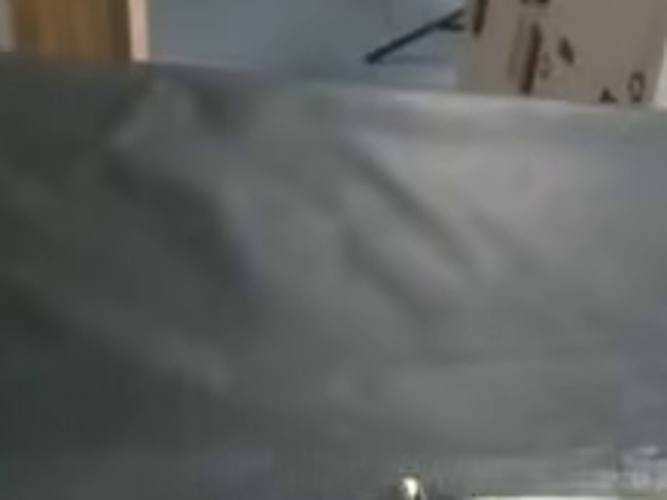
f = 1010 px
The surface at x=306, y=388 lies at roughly 10.1 inches from the camera.
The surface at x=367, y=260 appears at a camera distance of 12.0 inches.
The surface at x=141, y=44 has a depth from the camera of 36.7 inches.
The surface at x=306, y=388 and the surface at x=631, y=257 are 4.9 inches apart.
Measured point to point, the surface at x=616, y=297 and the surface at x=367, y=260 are 3.0 inches apart.
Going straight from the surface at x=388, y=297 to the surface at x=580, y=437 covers 2.7 inches.
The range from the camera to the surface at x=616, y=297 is 11.8 inches.
